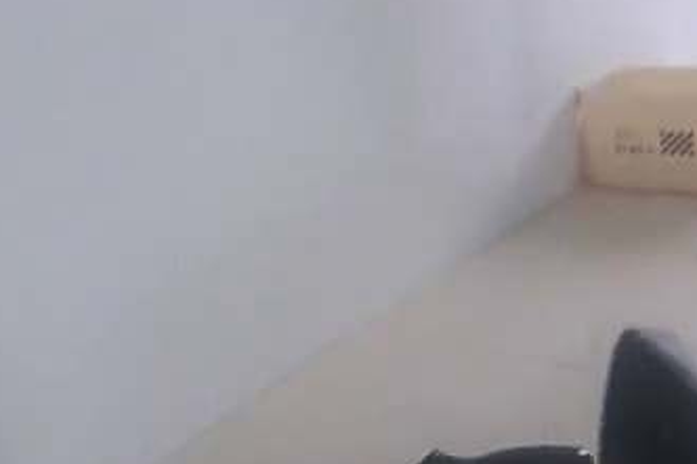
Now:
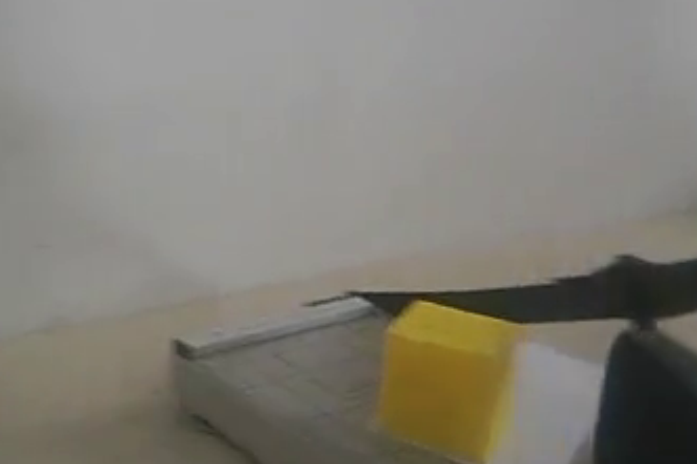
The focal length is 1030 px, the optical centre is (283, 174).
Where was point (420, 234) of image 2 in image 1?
[235, 384]
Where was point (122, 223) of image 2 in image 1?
out of view
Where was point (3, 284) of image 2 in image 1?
out of view
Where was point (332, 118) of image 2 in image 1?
[111, 317]
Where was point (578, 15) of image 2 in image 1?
[328, 120]
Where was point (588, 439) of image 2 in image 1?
out of view
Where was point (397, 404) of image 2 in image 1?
out of view
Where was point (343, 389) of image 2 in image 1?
out of view
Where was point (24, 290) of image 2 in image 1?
out of view
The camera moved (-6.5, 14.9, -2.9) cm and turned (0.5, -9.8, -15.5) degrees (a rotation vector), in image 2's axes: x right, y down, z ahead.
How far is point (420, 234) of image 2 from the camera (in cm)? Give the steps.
Match in image 1: (235, 384)
Lens distortion: small
Corrected for the turn = (235, 384) rotated by (-0.5, 9.8, 15.5) degrees = (354, 397)
Shift in y = 397 − 234 = 163 px
Pixels from centre = 397 − 174 = 223 px
Depth = (focal length × move down − pixels from centre × move ahead) ÷ shift = (1030 × 14.9 − 223 × (-2.9)) ÷ 163 = (15347 − (-646.7)) ÷ 163 = 15993.7 ÷ 163 = 98.1 cm
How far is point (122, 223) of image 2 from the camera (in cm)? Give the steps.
Match in image 1: out of view, so can't triangulate
Estimated depth ≈ 79.3 cm
